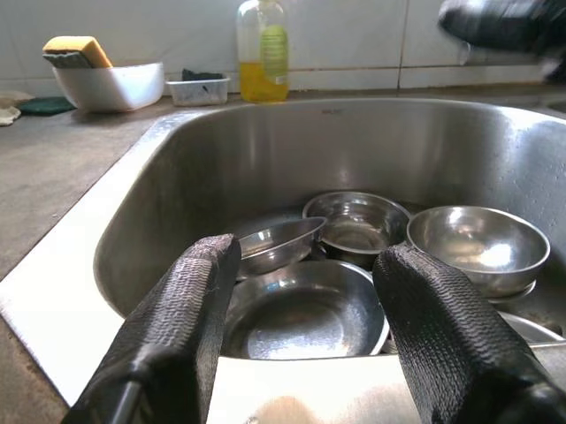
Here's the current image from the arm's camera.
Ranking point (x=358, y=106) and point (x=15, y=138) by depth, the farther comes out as point (x=358, y=106).
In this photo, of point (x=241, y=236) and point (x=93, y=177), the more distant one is point (x=241, y=236).
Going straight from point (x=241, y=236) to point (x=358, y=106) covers 259 millimetres.
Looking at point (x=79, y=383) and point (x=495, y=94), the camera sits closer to point (x=79, y=383).
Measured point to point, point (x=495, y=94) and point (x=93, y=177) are 555 millimetres apart.
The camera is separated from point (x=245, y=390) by 101 millimetres.
